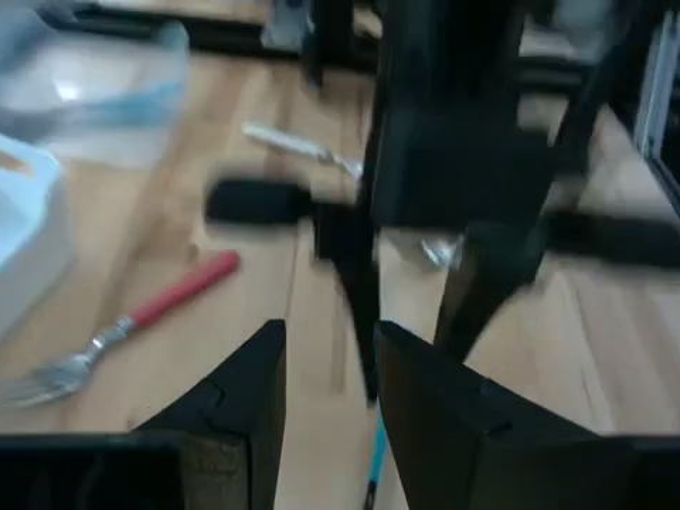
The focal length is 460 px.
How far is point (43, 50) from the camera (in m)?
0.558
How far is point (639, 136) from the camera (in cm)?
50.7
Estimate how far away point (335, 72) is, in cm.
57.1
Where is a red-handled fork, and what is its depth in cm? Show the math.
Pixel: (123, 333)
Opposite edges: (10, 407), (238, 266)
Apparent size = sqrt((238 - 10)^2 + (407 - 266)^2) = 268 px
Actual size ≈ 17.5 cm
Depth = focal length * actual size / apparent size = 460 * 17.5 / 268 = 30.0 cm
